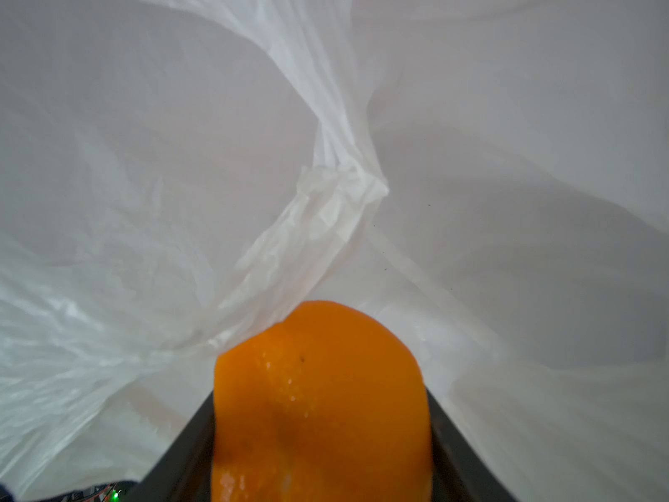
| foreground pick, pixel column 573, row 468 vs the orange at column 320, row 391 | orange at column 320, row 391 |
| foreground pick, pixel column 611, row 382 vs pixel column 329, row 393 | pixel column 329, row 393 |
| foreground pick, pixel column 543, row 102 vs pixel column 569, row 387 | pixel column 569, row 387 |
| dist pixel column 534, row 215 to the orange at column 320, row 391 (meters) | 0.19 |
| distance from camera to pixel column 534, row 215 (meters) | 0.19 |
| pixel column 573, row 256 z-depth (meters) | 0.18 |
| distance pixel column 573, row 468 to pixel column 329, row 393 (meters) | 0.17 |
